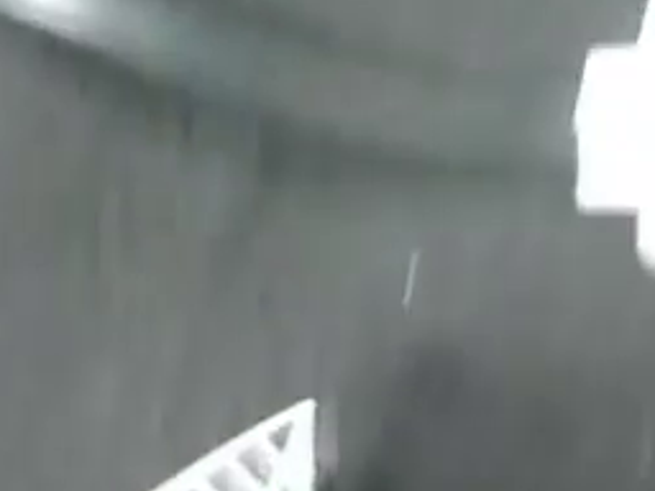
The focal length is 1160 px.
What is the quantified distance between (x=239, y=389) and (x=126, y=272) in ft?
0.062

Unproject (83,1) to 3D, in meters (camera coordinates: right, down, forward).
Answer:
(-0.028, -0.028, 0.135)

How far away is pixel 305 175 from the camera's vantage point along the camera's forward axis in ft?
0.448

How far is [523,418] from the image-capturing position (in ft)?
0.454

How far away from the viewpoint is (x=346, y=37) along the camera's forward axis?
0.135m

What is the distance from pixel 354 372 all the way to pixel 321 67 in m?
0.036

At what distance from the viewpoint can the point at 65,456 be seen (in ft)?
0.454

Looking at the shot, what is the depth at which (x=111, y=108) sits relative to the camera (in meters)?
0.136

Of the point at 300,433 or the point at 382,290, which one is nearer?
the point at 300,433

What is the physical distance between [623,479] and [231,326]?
0.051 metres

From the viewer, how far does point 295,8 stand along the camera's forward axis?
13.5 centimetres

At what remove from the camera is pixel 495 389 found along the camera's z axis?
0.453ft

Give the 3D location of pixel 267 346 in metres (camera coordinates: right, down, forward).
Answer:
(-0.007, 0.012, 0.138)

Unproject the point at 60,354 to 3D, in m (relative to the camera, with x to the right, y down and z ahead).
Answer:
(-0.031, 0.013, 0.138)

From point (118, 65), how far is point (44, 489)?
1.98 inches

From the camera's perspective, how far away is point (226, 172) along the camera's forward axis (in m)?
0.136

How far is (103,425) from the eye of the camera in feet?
0.454
